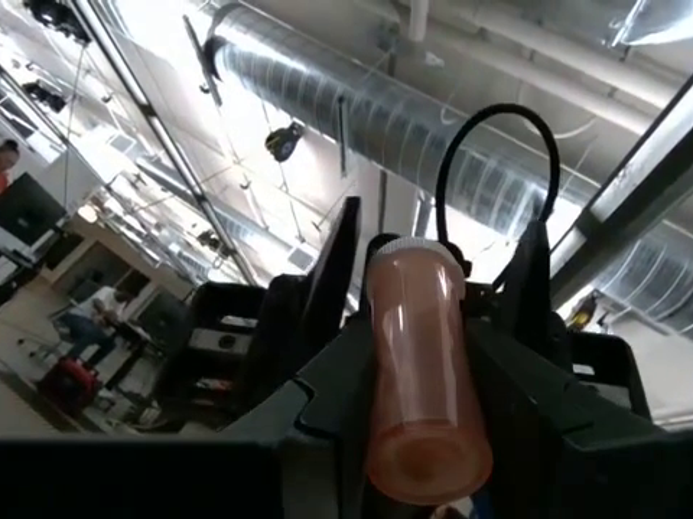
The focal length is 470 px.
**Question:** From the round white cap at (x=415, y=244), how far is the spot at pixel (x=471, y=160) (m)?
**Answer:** Roughly 2.45 metres

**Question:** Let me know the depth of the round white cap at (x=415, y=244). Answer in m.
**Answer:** Roughly 0.12 metres

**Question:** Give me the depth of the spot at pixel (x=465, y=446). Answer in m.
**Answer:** Roughly 0.08 metres

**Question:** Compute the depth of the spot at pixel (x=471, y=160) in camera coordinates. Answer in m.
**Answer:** Roughly 2.42 metres

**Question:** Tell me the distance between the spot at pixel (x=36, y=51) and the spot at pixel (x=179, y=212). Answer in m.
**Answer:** Roughly 2.10 metres

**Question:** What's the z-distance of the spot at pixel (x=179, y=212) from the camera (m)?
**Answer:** Roughly 5.87 metres

